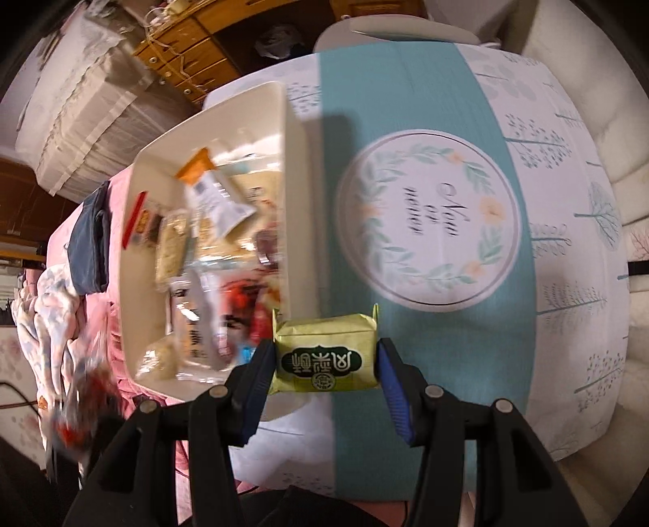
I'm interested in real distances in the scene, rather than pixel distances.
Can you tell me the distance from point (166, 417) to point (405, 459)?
0.269 meters

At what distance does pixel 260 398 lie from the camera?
8.5cm

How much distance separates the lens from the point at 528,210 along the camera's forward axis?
202 millimetres

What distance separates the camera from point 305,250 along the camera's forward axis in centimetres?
21.8

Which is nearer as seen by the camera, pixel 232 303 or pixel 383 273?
pixel 232 303

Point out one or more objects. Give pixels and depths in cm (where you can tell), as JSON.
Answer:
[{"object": "yellow-green pastry packet", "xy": [327, 357], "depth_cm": 11.4}, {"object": "bench", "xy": [439, 28]}]

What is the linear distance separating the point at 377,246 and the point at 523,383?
0.231 m

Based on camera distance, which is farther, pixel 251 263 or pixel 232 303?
pixel 251 263

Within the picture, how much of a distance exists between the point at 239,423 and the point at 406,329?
0.199m

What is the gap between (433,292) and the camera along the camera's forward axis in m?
0.228

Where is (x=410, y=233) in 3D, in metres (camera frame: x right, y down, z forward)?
(0.085, -0.046, 0.236)

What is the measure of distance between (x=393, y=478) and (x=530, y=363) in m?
0.209

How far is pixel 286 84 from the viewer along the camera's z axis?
28.6 centimetres

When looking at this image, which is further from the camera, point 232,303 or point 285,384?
point 232,303

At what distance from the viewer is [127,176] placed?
57.1 cm

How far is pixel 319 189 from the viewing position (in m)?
0.261

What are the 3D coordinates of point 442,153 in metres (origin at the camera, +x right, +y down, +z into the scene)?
(0.131, -0.140, 0.230)

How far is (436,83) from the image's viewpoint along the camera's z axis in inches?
9.13
